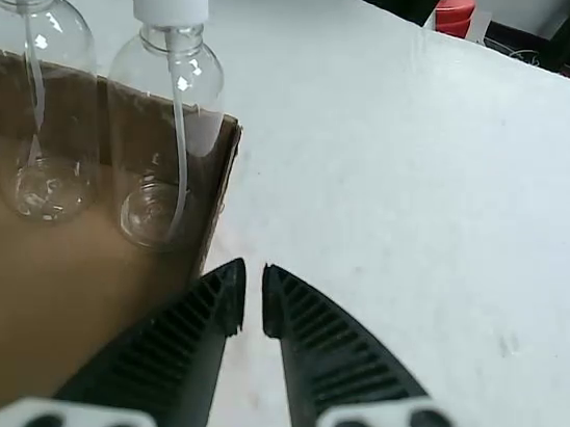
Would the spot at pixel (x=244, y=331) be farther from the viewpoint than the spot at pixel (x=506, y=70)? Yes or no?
no

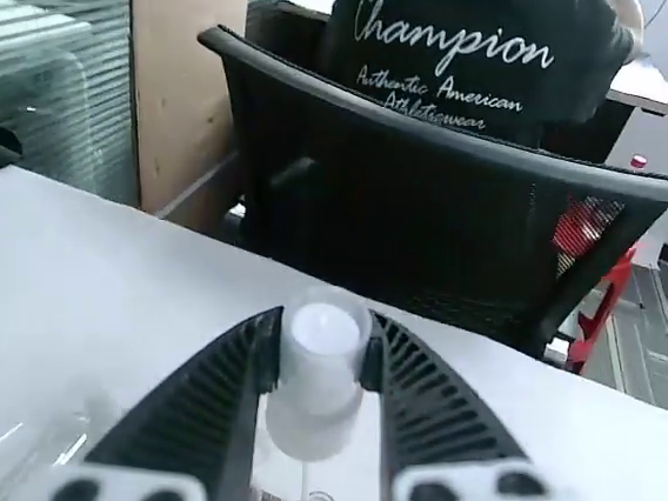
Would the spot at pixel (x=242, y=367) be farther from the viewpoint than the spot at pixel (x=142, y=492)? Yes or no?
yes

